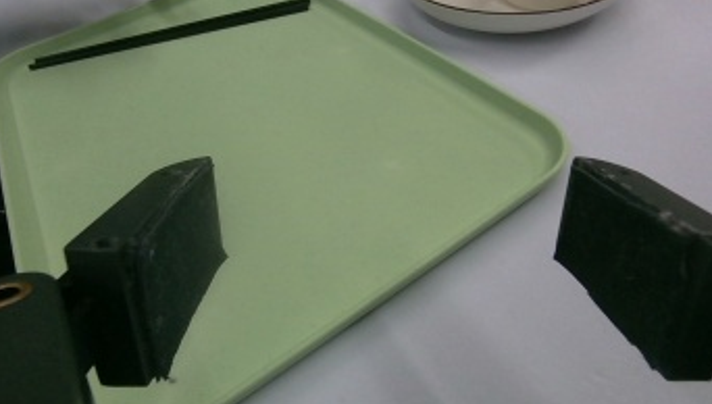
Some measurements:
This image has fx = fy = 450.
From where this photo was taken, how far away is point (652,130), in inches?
9.7 inches
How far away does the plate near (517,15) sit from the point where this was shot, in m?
0.293 meters
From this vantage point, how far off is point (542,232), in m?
0.212 meters
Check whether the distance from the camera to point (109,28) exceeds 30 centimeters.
Yep
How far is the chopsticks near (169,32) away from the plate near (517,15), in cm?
28.2 centimeters
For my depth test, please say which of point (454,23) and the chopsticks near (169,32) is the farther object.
The chopsticks near (169,32)
